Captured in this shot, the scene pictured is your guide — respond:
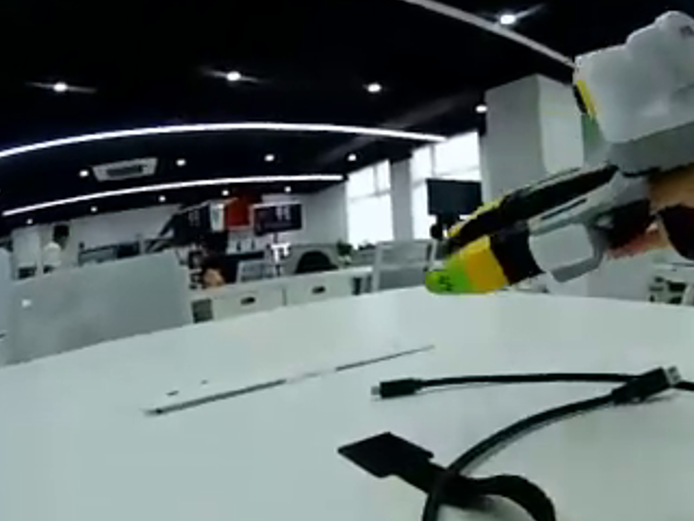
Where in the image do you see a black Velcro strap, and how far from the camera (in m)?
(421, 465), 0.206 m

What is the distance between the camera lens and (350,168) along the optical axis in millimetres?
6193

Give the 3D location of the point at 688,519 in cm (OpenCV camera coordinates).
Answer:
(12.4, 9.4, 11.4)

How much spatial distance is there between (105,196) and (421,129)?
4690 millimetres

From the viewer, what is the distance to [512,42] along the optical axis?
379.8cm

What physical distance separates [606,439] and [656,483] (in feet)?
0.173

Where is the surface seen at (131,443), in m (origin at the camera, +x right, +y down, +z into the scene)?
(-0.160, 0.116, 0.281)

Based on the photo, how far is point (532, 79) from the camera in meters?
4.051

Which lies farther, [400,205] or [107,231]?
[107,231]

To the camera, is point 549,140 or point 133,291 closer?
point 133,291

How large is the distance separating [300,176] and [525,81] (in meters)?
3.326

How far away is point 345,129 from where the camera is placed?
570.4cm

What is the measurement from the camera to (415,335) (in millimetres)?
540

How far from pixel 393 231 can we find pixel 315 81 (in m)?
2.163

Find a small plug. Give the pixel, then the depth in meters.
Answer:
[395,391], 0.320 meters

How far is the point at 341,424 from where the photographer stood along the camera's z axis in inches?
10.92

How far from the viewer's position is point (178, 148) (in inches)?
234.83

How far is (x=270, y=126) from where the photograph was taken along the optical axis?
5.438 metres

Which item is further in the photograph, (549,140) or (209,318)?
(549,140)
